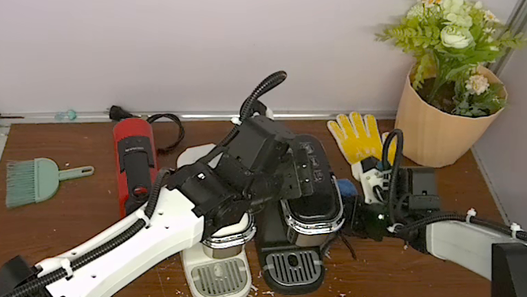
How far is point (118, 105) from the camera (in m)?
1.262
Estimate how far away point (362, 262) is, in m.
0.979
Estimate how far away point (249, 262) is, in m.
0.962
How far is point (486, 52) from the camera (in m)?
0.943
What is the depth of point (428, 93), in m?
1.063
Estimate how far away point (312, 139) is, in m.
0.879
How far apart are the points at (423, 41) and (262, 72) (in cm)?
51.0
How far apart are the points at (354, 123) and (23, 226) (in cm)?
80.6
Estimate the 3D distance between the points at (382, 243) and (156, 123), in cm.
57.4
